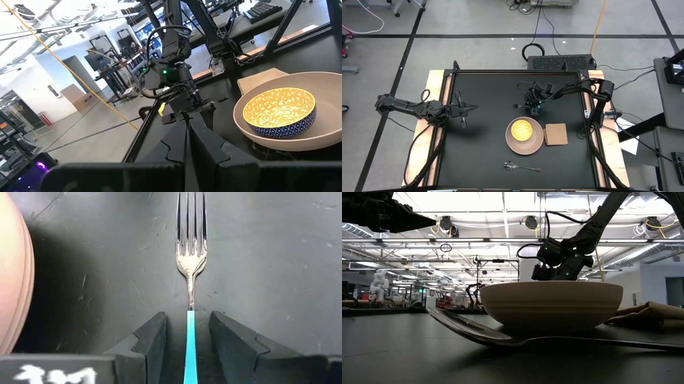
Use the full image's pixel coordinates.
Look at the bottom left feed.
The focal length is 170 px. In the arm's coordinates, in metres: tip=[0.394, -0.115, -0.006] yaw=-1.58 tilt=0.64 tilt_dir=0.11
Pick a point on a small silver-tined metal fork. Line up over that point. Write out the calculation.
Small silver-tined metal fork: at (191, 255)
Spot straight below the gripper: (188, 317)
Gap right in the picture: about 0.003 m
Gap up in the picture: about 0.039 m
Picture right, in the arm's axes = (cos(yaw), sin(yaw)) = (cos(-1.58), sin(-1.58)) = (-0.009, -1.000)
Picture up, in the arm's axes = (-sin(yaw), cos(yaw)) = (1.000, -0.009)
Move = gap right * picture right + gap up * picture up = 0.003 * (-0.009, -1.000) + 0.039 * (1.000, -0.009) = (0.039, -0.003) m
New position = tip + move = (0.394, -0.115) + (0.039, -0.003) = (0.433, -0.118) m
Length of the move = sqrt(0.039^2 + (-0.003)^2) = 0.039 m
Lined up already (within 0.02 m)? 0.039 >= 0.02, so no
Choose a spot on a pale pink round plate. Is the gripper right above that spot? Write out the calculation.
Pale pink round plate: at (12, 277)
Spot straight below the gripper: (188, 317)
Gap right in the picture: about -0.090 m
Gap up in the picture: about 0.017 m
Picture right, in the arm's axes = (cos(yaw), sin(yaw)) = (cos(-1.58), sin(-1.58)) = (-0.009, -1.000)
Picture up, in the arm's axes = (-sin(yaw), cos(yaw)) = (1.000, -0.009)
Move = gap right * picture right + gap up * picture up = -0.090 * (-0.009, -1.000) + 0.017 * (1.000, -0.009) = (0.018, 0.090) m
New position = tip + move = (0.394, -0.115) + (0.018, 0.090) = (0.412, -0.025) m
Length of the move = sqrt(0.018^2 + 0.090^2) = 0.092 m
Lined up (within 0.02 m)? 0.092 >= 0.02, so no
